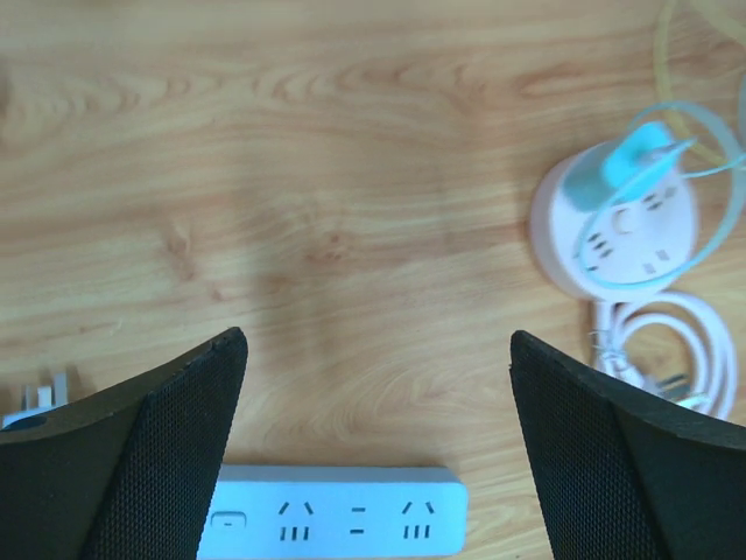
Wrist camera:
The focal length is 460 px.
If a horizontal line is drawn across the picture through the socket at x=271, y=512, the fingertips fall above it.
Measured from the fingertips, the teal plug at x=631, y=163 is 17.2 centimetres away.
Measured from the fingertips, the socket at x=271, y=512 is 15.6 centimetres away.
